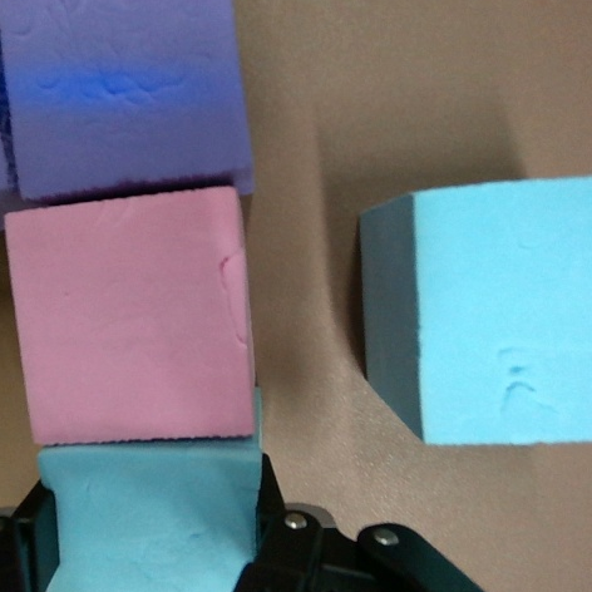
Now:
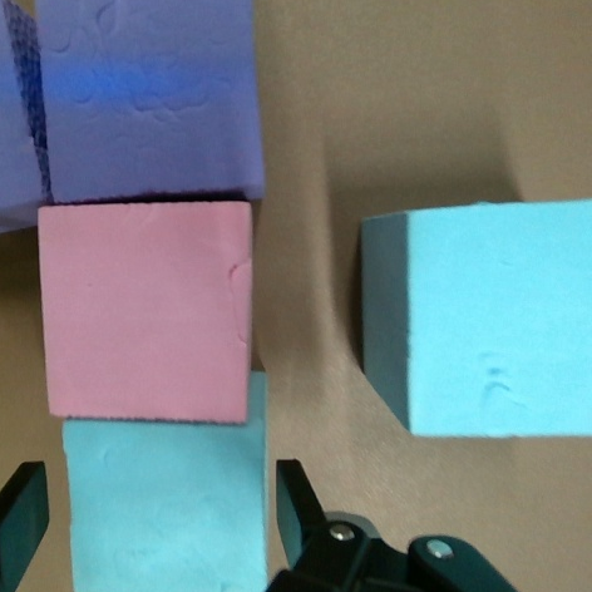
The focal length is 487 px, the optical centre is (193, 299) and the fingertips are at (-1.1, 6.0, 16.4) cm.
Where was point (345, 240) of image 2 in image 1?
[342, 236]
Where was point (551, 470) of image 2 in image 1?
[577, 482]
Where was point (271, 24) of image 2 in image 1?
[257, 7]
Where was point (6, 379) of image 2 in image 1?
out of view
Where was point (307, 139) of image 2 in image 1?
[299, 129]
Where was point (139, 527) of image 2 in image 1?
[124, 570]
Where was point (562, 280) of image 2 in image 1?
[588, 265]
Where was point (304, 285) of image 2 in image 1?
[299, 285]
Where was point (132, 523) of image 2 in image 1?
[116, 566]
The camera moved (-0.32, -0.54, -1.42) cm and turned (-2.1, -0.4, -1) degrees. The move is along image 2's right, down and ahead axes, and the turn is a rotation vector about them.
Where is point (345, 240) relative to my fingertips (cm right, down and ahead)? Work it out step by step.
In image 1: (342, 236)
Lens distortion: small
Without the rotation = (342, 236) rotated by (2.1, 0.4, 1) degrees = (348, 220)
Disparity in y = 220 − 240 = -20 px
Pixels from centre = 220 − 299 = -79 px
Depth = (focal length × move down − pixels from centre × move ahead) / disparity = (487 × (-0.54) − (-79) × (-1.42)) / (-20) = (-262.98 − 112.18) / (-20) = -375.16 / (-20) = 18.8 cm
Right of the camera = (x − centre x) × depth / focal length = (345 − 193) × 18.8 / 487 = 5.9 cm
Down from the camera = (y − centre y) × depth / focal length = (240 − 299) × 18.8 / 487 = -2.3 cm
Offset = (right, down, depth) − fingertips = (5.9, -2.3, 18.8) − (-1.1, 6.0, 16.4) = (7.0, -8.3, 2.4) cm
Between the fingers? no
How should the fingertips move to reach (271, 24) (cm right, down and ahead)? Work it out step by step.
In image 1: (257, 7)
Lens distortion: small
Without the rotation = (257, 7) rotated by (2.1, 0.4, 1) degrees = (267, -17)
Disparity in y = -17 − 24 = -41 px
Pixels from centre = -17 − 299 = -316 px
Depth = (focal length × move down − pixels from centre × move ahead) / disparity = (487 × (-0.54) − (-316) × (-1.42)) / (-41) = (-262.98 − 448.72) / (-41) = -711.7 / (-41) = 17.4 cm
Right of the camera = (x − centre x) × depth / focal length = (271 − 193) × 17.4 / 487 = 2.8 cm
Down from the camera = (y − centre y) × depth / focal length = (24 − 299) × 17.4 / 487 = -9.8 cm
Offset = (right, down, depth) − fingertips = (2.8, -9.8, 17.4) − (-1.1, 6.0, 16.4) = (3.9, -15.8, 1.0) cm
Between the fingers? no
